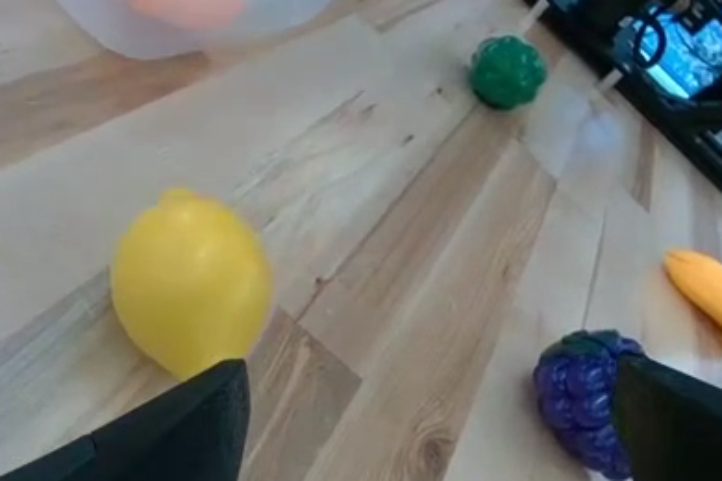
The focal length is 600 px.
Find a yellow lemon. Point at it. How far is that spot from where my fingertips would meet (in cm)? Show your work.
Where the fingertips would meet: at (425, 383), depth ~ 11.0 cm
Yellow lemon: at (189, 271), depth ~ 15.3 cm
Ahead = object depth - fingertip depth = 15.3 - 11.0 = 4.3 cm
Right of the fingertips ~ -5.6 cm
Down from the fingertips ~ -2.1 cm
Straight-line distance = sqrt(ahead**2 + right**2 + down**2) = sqrt(4.3**2 + (-5.6)**2 + (-2.1)**2) = 7.4 cm
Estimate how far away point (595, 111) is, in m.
0.56
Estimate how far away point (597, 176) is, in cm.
46.9
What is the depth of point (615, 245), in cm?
41.6
